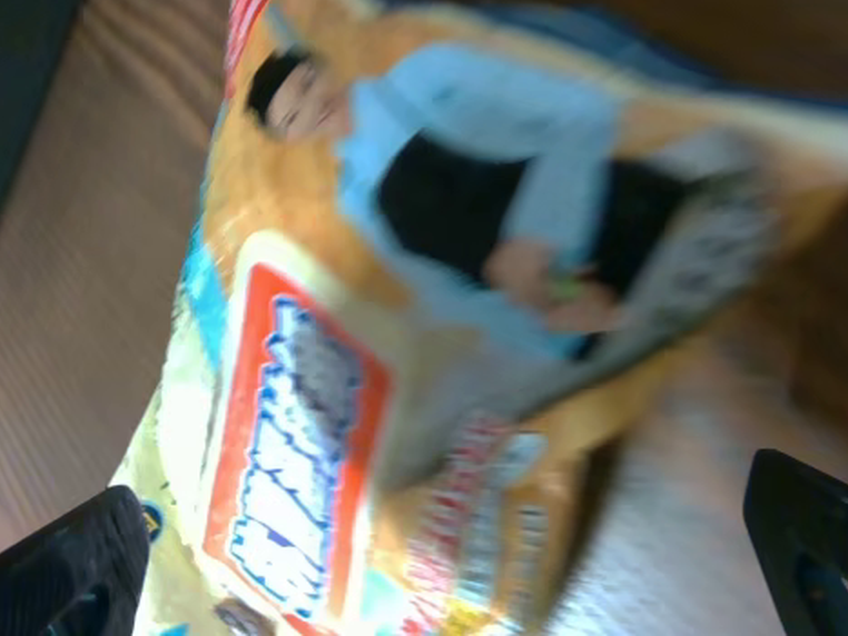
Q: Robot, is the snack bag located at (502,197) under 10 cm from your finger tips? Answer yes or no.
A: Yes.
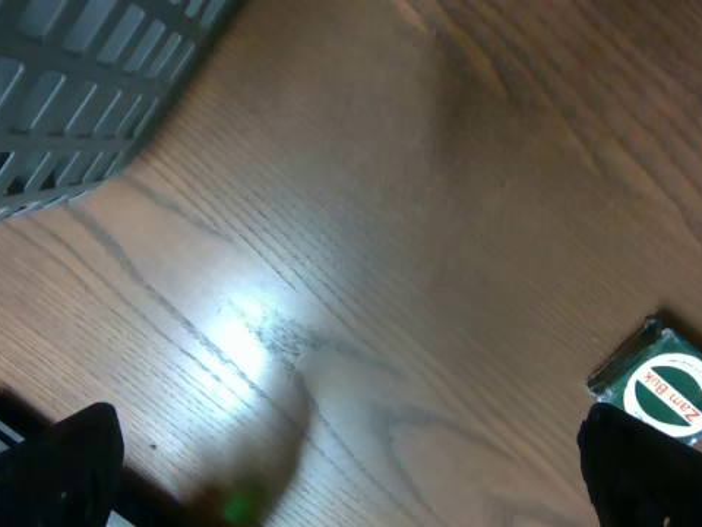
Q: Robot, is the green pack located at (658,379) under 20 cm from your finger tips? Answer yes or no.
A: No.
